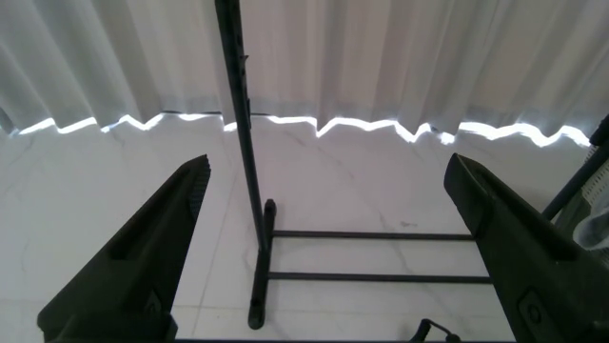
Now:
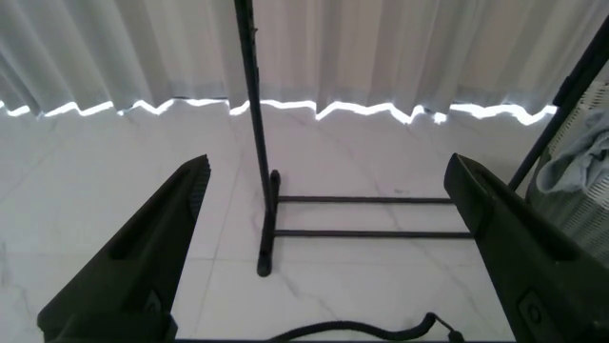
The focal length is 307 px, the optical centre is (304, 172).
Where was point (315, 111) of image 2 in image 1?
[315, 128]
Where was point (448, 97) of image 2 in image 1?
[458, 116]
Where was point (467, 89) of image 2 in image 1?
[479, 108]
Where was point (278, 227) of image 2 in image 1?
[272, 268]
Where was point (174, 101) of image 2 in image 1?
[164, 116]
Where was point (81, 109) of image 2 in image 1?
[59, 126]
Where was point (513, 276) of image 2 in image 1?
on the gripper
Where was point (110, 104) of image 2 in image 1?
[93, 120]
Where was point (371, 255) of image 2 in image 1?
[377, 303]
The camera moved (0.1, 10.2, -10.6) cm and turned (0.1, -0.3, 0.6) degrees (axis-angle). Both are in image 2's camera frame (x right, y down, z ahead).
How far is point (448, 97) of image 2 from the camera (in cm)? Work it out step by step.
In image 1: (458, 116)
Lens distortion: small
Corrected for the turn = (458, 116) rotated by (-0.1, 0.3, -0.6) degrees = (459, 115)
Parallax in y = 115 - 97 = 18 px
Pixels from centre = 115 - 172 = -57 px
Depth = (focal length * move down - pixels from centre * move ahead) / parallax = (307 * 10.2 - (-57) * (-10.6)) / 18 = (3131.4 - 604.2) / 18 = 2527.2 / 18 = 140.4 cm
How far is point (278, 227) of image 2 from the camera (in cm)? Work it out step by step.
In image 1: (272, 268)
Lens distortion: small
Corrected for the turn = (272, 268) rotated by (-0.1, 0.3, -0.6) degrees = (275, 269)
Parallax in y = 269 - 227 = 42 px
Pixels from centre = 269 - 172 = 97 px
Depth = (focal length * move down - pixels from centre * move ahead) / parallax = (307 * 10.2 - 97 * (-10.6)) / 42 = (3131.4 - (-1028.2)) / 42 = 4159.6 / 42 = 99.0 cm
